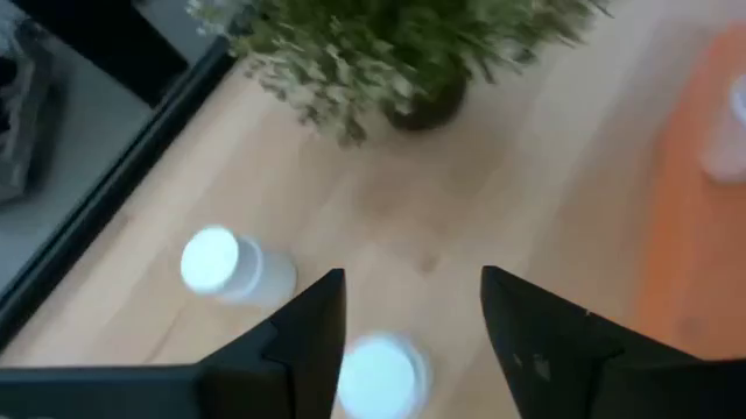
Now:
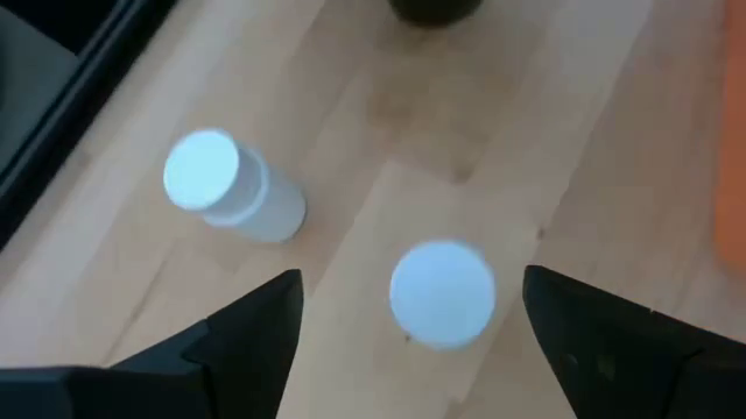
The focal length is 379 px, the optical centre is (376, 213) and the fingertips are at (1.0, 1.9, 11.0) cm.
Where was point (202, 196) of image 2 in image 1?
[208, 280]
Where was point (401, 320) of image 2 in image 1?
[348, 409]
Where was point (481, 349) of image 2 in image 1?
out of view
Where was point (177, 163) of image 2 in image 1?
[190, 255]
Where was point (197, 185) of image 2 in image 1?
[204, 274]
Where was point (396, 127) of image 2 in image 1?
[378, 219]
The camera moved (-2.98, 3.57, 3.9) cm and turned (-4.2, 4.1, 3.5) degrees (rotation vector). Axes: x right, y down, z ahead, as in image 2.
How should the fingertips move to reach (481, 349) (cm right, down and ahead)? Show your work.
In image 1: out of view, so can't triangulate
Depth by eye ≈ 18.4 cm
Right of the camera = (x - centre x) · depth / focal length = (481 - 376) · 18.4 / 379 = 5.1 cm
Down from the camera = (y - centre y) · depth / focal length = (349 - 213) · 18.4 / 379 = 6.6 cm
From the fingertips = (right, down, depth) - fingertips = (5.1, 6.6, 18.4) - (1.0, 1.9, 11.0) = (4.1, 4.7, 7.4) cm
Between the fingers? no
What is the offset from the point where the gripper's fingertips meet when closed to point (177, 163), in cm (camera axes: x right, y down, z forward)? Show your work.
In image 1: (190, 255)
Lens distortion: small
With the camera's turn undone = (190, 255) rotated by (4.2, -4.1, -3.5) degrees = (159, 241)
Parallax in y = 241 - 163 = 78 px
Pixels from centre = 241 - 213 = 28 px
Depth = (focal length · move down - pixels from centre · move ahead) / parallax = (379 · 3.57 - 28 · 3.9) / 78 = (1353.03 - 109.2) / 78 = 1243.83 / 78 = 15.9 cm
Right of the camera = (x - centre x) · depth / focal length = (177 - 376) · 15.9 / 379 = -8.3 cm
Down from the camera = (y - centre y) · depth / focal length = (163 - 213) · 15.9 / 379 = -2.1 cm
From the fingertips = (right, down, depth) - fingertips = (-8.3, -2.1, 15.9) - (1.0, 1.9, 11.0) = (-9.3, -4.0, 4.9) cm
Between the fingers? no
